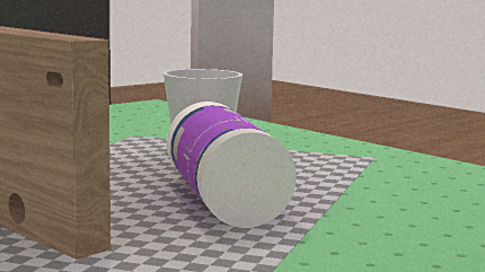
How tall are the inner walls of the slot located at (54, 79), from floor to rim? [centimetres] 1.0
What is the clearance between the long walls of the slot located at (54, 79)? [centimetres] 0.9
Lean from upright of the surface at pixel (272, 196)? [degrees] 0
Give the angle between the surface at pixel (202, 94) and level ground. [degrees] 82
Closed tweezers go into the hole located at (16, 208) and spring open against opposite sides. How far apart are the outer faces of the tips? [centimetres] 2.1
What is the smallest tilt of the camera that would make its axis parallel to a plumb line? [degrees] 79
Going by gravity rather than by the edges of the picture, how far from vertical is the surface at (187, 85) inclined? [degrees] 8
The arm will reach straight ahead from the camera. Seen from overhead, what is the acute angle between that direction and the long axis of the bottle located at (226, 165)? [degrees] 15
